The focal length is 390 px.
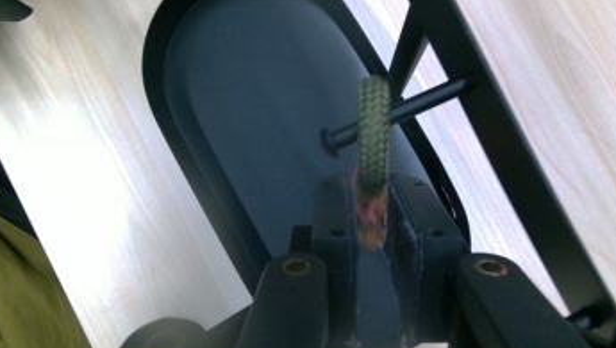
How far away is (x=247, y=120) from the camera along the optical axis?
296mm

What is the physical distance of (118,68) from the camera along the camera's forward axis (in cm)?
30.9

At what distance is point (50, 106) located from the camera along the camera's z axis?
31.4 cm

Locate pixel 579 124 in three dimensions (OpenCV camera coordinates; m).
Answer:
(0.199, -0.037, 0.271)

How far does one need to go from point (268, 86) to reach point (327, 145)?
0.206 ft

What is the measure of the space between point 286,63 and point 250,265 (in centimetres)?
15.2

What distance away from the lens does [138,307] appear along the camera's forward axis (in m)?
0.299

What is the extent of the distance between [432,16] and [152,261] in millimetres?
269

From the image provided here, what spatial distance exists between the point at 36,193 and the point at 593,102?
0.426 m

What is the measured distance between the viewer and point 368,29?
291 mm

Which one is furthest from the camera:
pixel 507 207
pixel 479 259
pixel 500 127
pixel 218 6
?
pixel 218 6

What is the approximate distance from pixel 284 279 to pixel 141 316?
278 mm

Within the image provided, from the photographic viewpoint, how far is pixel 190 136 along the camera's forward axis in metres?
0.299

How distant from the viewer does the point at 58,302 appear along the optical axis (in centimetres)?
36.5

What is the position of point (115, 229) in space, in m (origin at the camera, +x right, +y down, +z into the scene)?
(-0.146, 0.042, 0.304)

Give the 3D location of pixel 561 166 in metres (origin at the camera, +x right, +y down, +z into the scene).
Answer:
(0.186, -0.005, 0.271)

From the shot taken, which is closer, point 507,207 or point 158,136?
point 507,207

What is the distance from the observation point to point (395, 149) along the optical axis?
281 mm

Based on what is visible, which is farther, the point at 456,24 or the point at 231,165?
the point at 231,165

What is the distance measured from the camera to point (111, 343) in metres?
0.300

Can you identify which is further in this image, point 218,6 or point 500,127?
point 218,6

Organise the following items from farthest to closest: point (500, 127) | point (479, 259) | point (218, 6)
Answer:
point (218, 6) > point (500, 127) > point (479, 259)

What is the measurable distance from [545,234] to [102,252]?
0.999ft
